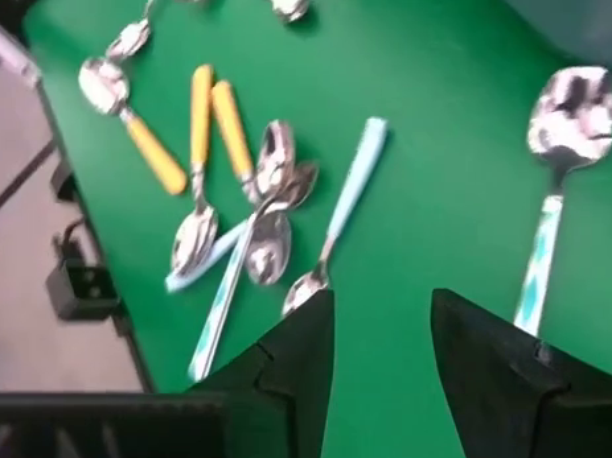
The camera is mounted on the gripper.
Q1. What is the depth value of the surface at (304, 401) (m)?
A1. 0.07 metres

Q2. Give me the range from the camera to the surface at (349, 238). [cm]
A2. 30 centimetres

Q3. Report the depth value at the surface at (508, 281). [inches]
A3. 10 inches

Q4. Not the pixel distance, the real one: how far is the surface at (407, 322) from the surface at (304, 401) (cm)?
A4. 21 centimetres

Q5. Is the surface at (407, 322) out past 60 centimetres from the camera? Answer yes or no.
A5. No

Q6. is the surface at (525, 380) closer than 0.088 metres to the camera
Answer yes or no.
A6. Yes

